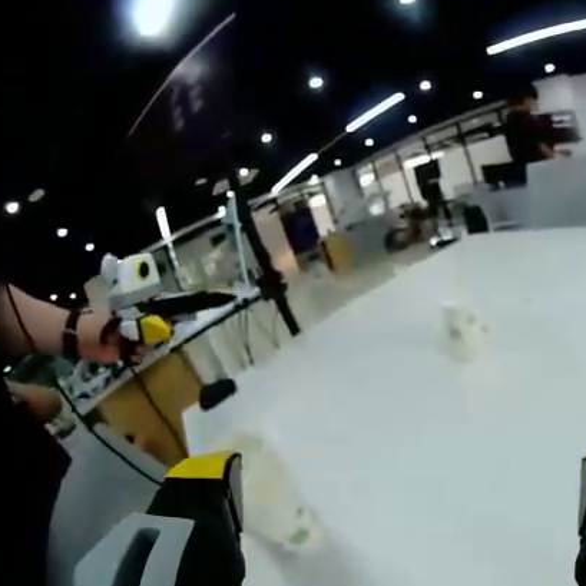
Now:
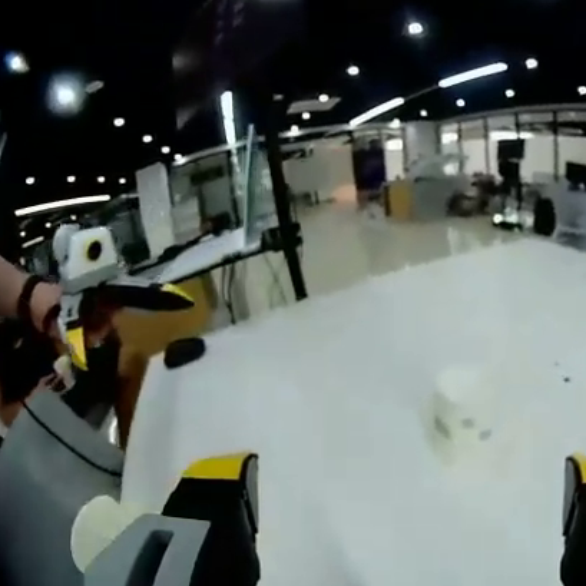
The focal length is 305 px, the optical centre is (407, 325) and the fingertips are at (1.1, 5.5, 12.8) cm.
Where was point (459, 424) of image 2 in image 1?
[465, 322]
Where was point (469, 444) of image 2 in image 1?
[476, 338]
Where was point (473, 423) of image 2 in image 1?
[475, 319]
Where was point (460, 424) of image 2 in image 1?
[466, 322]
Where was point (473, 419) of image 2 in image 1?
[474, 315]
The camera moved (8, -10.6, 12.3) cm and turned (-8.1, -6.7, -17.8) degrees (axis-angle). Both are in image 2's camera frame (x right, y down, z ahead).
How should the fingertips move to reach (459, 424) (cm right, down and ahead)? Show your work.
In image 1: (465, 322)
Lens distortion: small
With the camera's turn undone = (465, 322) rotated by (8.1, 6.7, 17.8) degrees = (508, 303)
Parallax in y = 303 − 424 = -121 px
Pixels from centre = 303 − 325 = -22 px
Depth = (focal length × move down − pixels from centre × move ahead) ÷ parallax = (305 × (-10.6) − (-22) × 12.3) ÷ (-121) = (-3233 − (-270.6)) ÷ (-121) = -2962.4 ÷ (-121) = 24.5 cm
Right of the camera ≈ 4.3 cm
Down from the camera ≈ 8.3 cm
From the fingertips = (right, down, depth) − fingertips = (4.3, 8.3, 24.5) − (1.1, 5.5, 12.8) = (3.2, 2.8, 11.7) cm
Between the fingers? no
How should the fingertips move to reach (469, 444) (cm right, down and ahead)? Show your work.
In image 1: (476, 338)
Lens distortion: small
With the camera's turn undone = (476, 338) rotated by (8.1, 6.7, 17.8) degrees = (513, 322)
Parallax in y = 322 − 444 = -122 px
Pixels from centre = 322 − 325 = -3 px
Depth = (focal length × move down − pixels from centre × move ahead) ÷ parallax = (305 × (-10.6) − (-3) × 12.3) ÷ (-122) = (-3233 − (-36.9)) ÷ (-122) = -3196.1 ÷ (-122) = 26.2 cm
Right of the camera ≈ 5.6 cm
Down from the camera ≈ 10.9 cm
From the fingertips = (right, down, depth) − fingertips = (5.6, 10.9, 26.2) − (1.1, 5.5, 12.8) = (4.5, 5.4, 13.4) cm
Between the fingers? no
